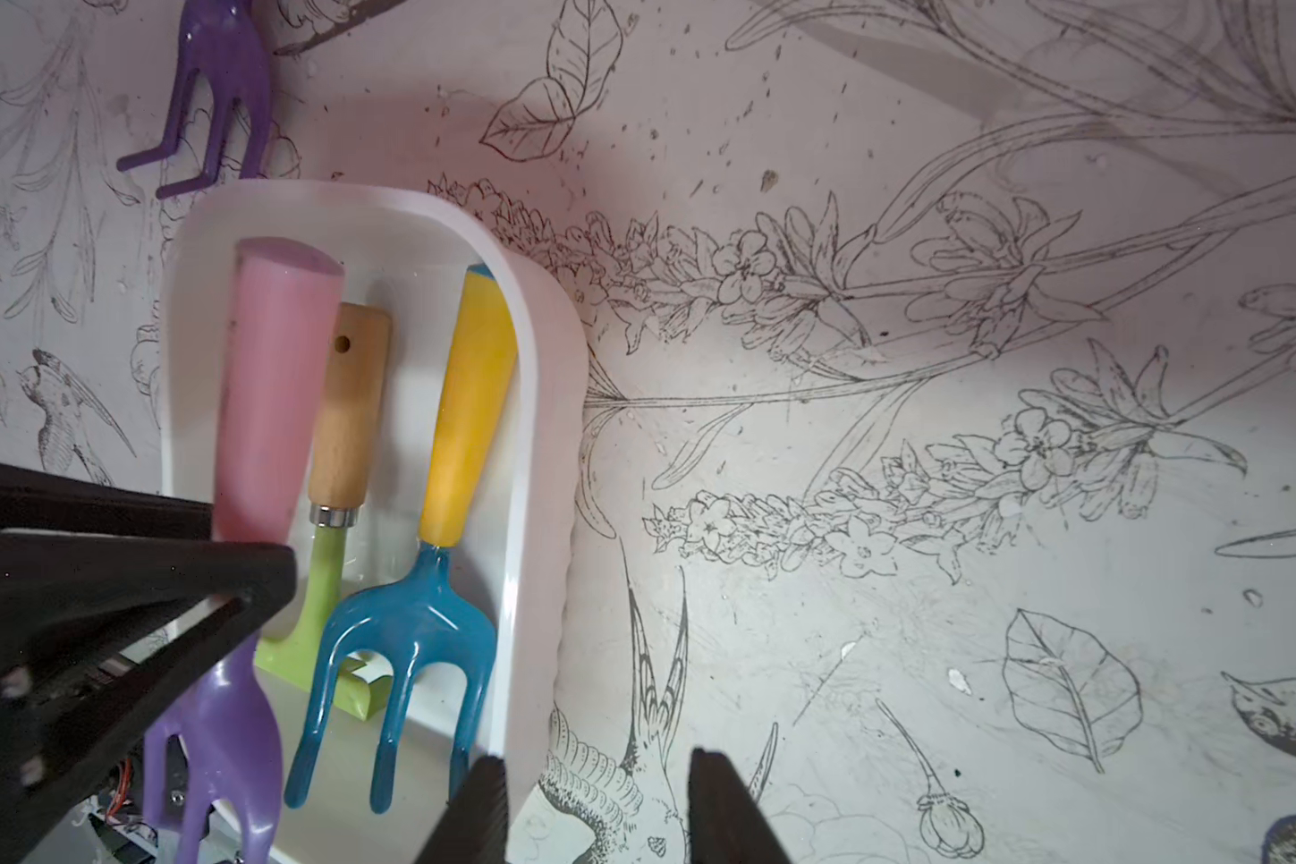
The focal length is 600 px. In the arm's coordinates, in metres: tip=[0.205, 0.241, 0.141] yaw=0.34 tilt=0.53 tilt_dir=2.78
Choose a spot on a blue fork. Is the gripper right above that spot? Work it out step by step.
Blue fork: pixel (406, 629)
Where the gripper would land: (755, 551)
Error right in the picture ≈ -0.133 m
Error up in the picture ≈ -0.039 m
Picture right, in the arm's axes = (cos(yaw), sin(yaw)) = (cos(0.34), sin(0.34)) = (0.943, 0.333)
Picture up, in the arm's axes = (-sin(yaw), cos(yaw)) = (-0.333, 0.943)
Move = error right × picture right + error up × picture up = -0.133 × (0.943, 0.333) + (-0.039) × (-0.333, 0.943) = (-0.112, -0.081) m
New position = tip + move = (0.205, 0.241) + (-0.112, -0.081) = (0.093, 0.160) m
Distance to move = √((-0.112)² + (-0.081)²) = 0.138 m
Lined up (within 0.02 m)? 0.138 ≥ 0.02, so no
